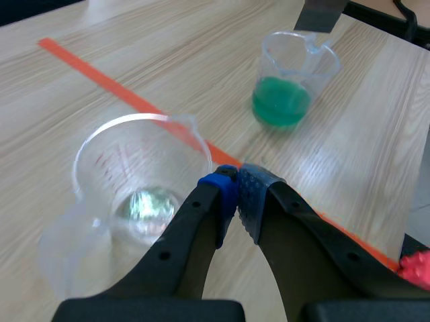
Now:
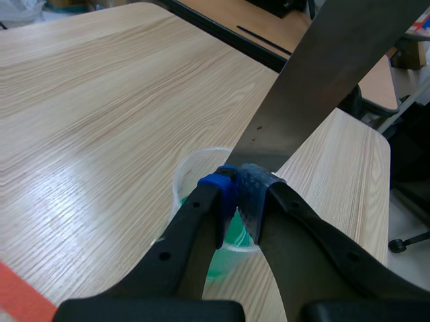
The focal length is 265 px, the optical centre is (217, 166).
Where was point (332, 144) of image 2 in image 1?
[381, 60]
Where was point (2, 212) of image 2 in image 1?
[147, 87]
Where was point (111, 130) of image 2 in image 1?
[202, 47]
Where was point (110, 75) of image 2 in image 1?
[195, 13]
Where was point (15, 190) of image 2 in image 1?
[151, 77]
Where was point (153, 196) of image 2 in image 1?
[237, 85]
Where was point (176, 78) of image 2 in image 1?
[244, 14]
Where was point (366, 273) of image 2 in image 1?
on the gripper
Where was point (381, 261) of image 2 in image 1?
[422, 138]
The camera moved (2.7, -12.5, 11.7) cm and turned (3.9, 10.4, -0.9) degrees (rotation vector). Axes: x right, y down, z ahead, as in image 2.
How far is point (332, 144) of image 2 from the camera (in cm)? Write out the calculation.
In image 1: (381, 60)
Lens distortion: small
Without the rotation = (381, 60) rotated by (-3.9, -10.4, 0.9) degrees = (319, 90)
Shift in y = 90 - 144 = -54 px
Pixels from centre = 90 - 166 = -76 px
Depth = (focal length * move down - pixels from centre * move ahead) / shift = (265 * (-12.5) - (-76) * 11.7) / (-54) = (-3312.5 - (-889.2)) / (-54) = -2423.3 / (-54) = 44.9 cm
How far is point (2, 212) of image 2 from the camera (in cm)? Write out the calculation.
In image 1: (147, 87)
Lens distortion: small
Without the rotation = (147, 87) rotated by (-3.9, -10.4, 0.9) degrees = (95, 100)
Shift in y = 100 - 212 = -112 px
Pixels from centre = 100 - 166 = -66 px
Depth = (focal length * move down - pixels from centre * move ahead) / shift = (265 * (-12.5) - (-66) * 11.7) / (-112) = (-3312.5 - (-772.2)) / (-112) = -2540.3 / (-112) = 22.7 cm
